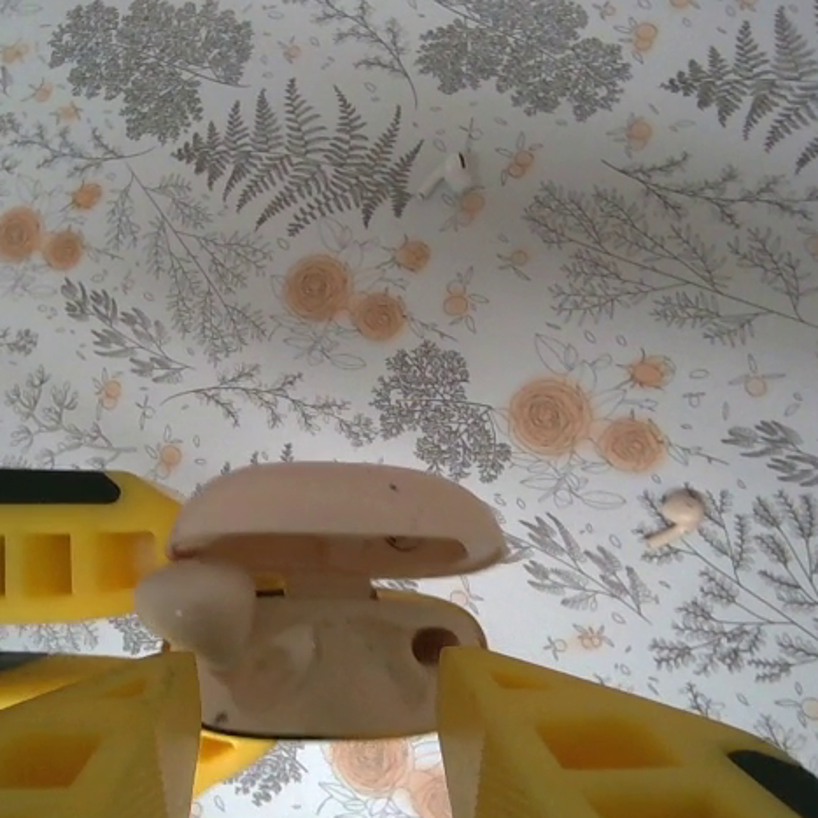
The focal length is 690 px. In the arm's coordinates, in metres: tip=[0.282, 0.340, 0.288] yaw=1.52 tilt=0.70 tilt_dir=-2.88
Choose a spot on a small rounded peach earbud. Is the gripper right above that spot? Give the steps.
Small rounded peach earbud: at (684, 508)
Where the gripper would land: (340, 667)
Error right in the picture ≈ 0.113 m
Error up in the picture ≈ 0.041 m
Picture right, in the arm's axes = (cos(yaw), sin(yaw)) = (cos(1.52), sin(1.52)) = (0.051, 0.999)
Picture up, in the arm's axes = (-sin(yaw), cos(yaw)) = (-0.999, 0.051)
Move = error right · picture right + error up · picture up = 0.113 · (0.051, 0.999) + 0.041 · (-0.999, 0.051) = (-0.035, 0.115) m
New position = tip + move = (0.282, 0.340) + (-0.035, 0.115) = (0.247, 0.455) m
Length of the move = √((-0.035)² + 0.115²) = 0.120 m
Lined up (within 0.02 m)? 0.120 ≥ 0.02, so no
